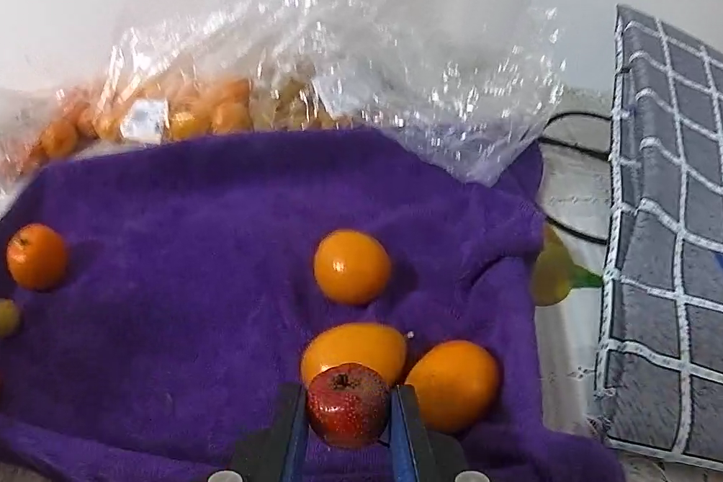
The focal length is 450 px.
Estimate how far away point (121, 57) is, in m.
0.347
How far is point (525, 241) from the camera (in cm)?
16.8
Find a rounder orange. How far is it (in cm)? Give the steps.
Position in the image: (352, 266)
Edge pixels: (312, 267), (392, 267)
Size in the image = 392 - 312 = 80 px
True size ≈ 3.5 cm
Distance from the camera = focal length * true size / size in the image = 450 * 3.5 / 80 = 19.7 cm
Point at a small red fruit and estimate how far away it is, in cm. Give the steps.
Position in the image: (348, 405)
Edge pixels: (307, 409), (387, 404)
Size in the image = sqrt((387 - 307)^2 + (409 - 404)^2) = 80 px
True size ≈ 2.0 cm
Distance from the camera = focal length * true size / size in the image = 450 * 2.0 / 80 = 11.2 cm
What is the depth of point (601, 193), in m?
0.248
